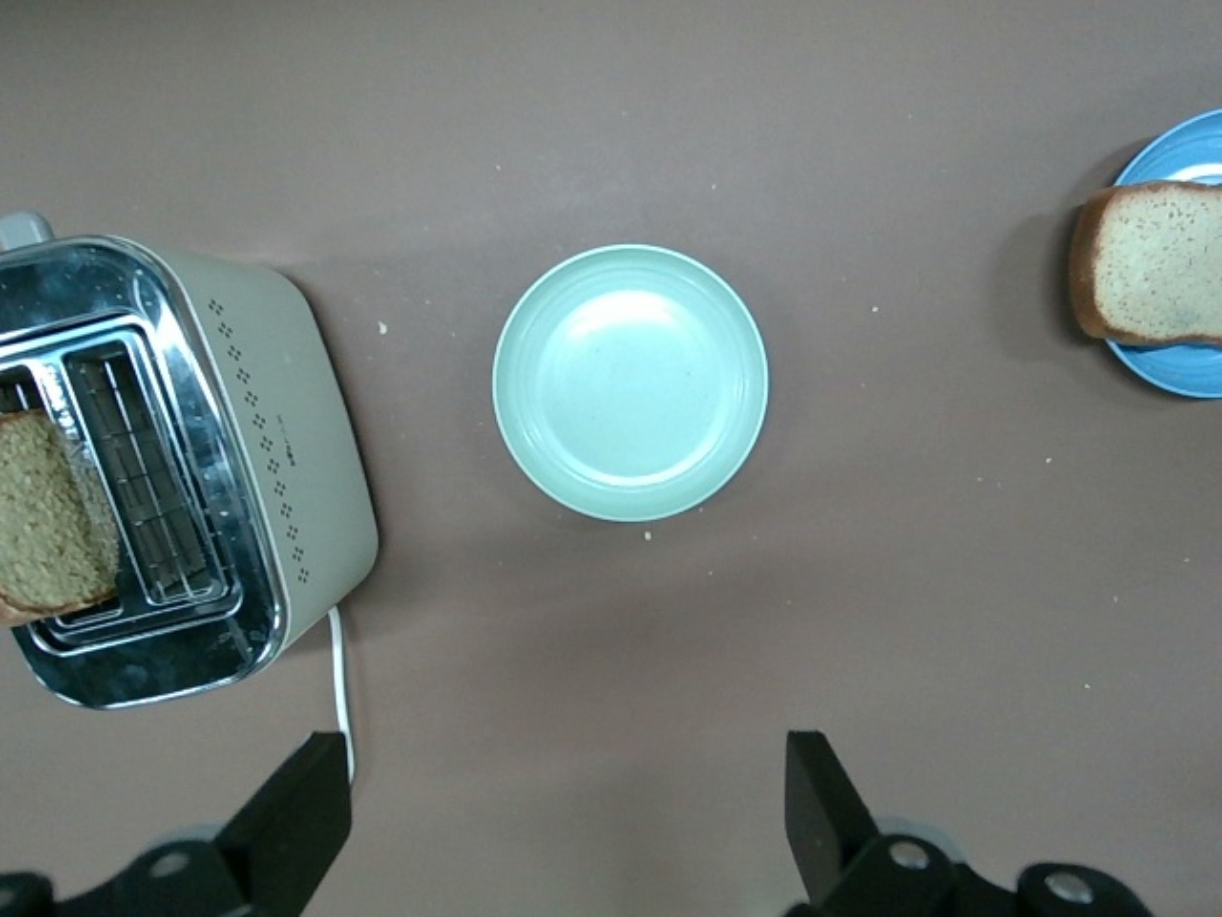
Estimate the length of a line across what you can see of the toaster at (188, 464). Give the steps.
Real size ~ 23.8 cm
Edge pixels: (175, 252), (202, 691)
Size in the image = sqrt((202 - 175)**2 + (691 - 252)**2) = 440 px
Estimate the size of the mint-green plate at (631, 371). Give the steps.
Real size ~ 19.8 cm
Edge pixels: (630, 245), (630, 520)
Size in the image = 520 - 245 = 275 px
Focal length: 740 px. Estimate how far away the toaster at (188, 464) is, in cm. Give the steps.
Depth = focal length * real size / size in the image = 740 * 23.8 / 440 = 40.0 cm
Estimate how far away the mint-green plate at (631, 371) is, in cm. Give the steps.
Depth = focal length * real size / size in the image = 740 * 19.8 / 275 = 53.3 cm
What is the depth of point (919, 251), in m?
0.536
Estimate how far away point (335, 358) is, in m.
0.552
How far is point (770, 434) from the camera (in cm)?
55.9
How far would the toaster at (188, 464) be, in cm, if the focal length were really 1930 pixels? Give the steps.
Depth = focal length * real size / size in the image = 1930 * 23.8 / 440 = 104.4 cm
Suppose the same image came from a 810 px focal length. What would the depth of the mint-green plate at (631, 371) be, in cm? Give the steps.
Depth = focal length * real size / size in the image = 810 * 19.8 / 275 = 58.3 cm
